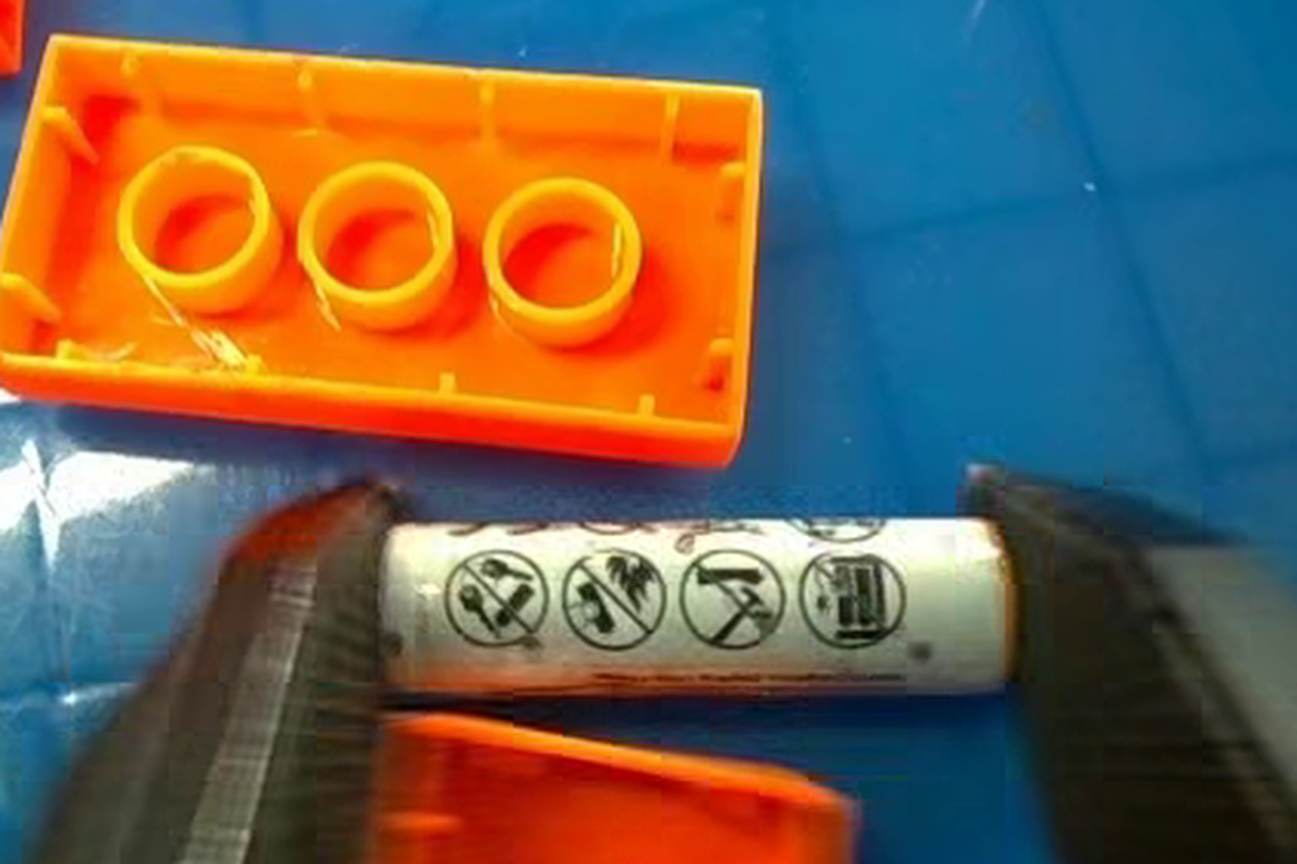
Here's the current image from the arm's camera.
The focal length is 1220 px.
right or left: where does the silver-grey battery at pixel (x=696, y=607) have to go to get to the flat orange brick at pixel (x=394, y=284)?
left
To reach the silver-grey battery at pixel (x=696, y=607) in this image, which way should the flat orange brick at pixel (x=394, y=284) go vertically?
down
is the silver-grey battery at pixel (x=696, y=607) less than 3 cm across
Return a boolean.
true
